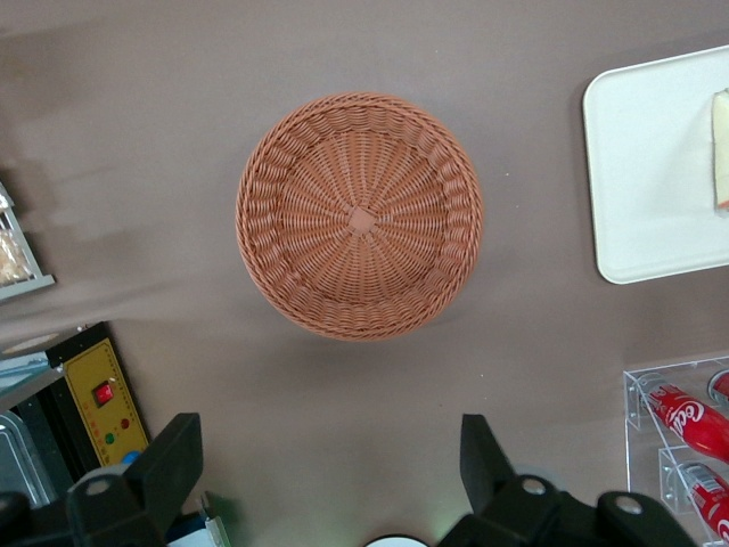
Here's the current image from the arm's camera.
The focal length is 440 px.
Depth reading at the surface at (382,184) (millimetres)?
552

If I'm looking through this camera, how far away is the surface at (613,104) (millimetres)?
535

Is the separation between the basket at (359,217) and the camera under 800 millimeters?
Yes

